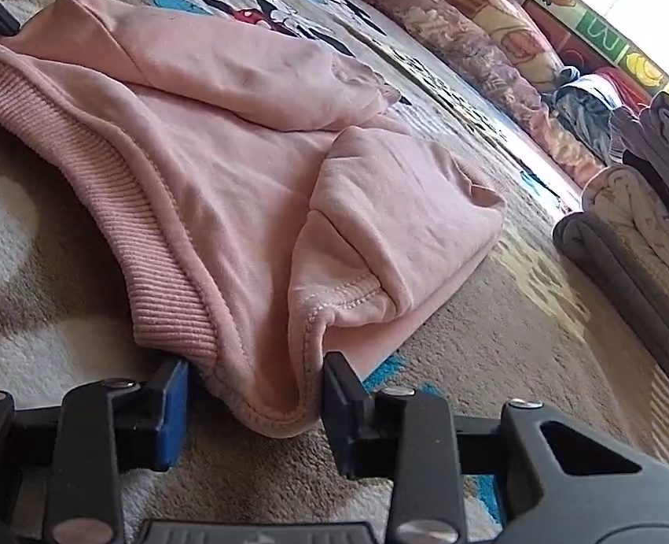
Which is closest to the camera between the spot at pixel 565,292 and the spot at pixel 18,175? The spot at pixel 18,175 is closer.
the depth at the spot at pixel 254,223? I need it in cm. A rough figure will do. 21 centimeters from the camera.
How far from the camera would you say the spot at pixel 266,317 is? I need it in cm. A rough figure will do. Somewhere near 18 centimeters.
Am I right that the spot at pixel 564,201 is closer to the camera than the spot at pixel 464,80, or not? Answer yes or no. yes
